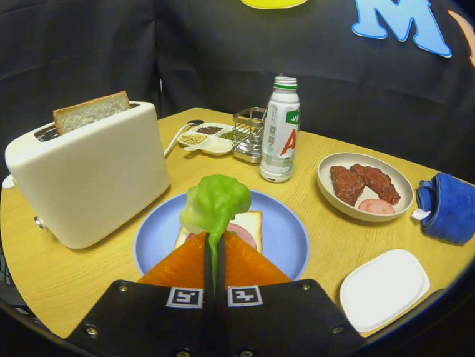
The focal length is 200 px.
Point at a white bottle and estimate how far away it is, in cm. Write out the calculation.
Location: (280, 132)
Opposite edges: (262, 127), (298, 131)
Size in the image = √((298 - 262)² + (131 - 127)²) = 36 px
Physical size ≈ 5.9 cm
Distance from the camera = focal length · physical size / size in the image = 200 · 5.9 / 36 = 32.8 cm
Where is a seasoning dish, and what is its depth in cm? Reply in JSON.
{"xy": [205, 140], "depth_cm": 47.9}
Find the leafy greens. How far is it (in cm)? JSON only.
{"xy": [215, 203], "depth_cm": 14.6}
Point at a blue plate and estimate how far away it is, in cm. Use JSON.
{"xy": [288, 238], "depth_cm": 22.0}
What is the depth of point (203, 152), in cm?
46.7
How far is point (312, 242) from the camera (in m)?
0.223
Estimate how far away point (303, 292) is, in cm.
5.7
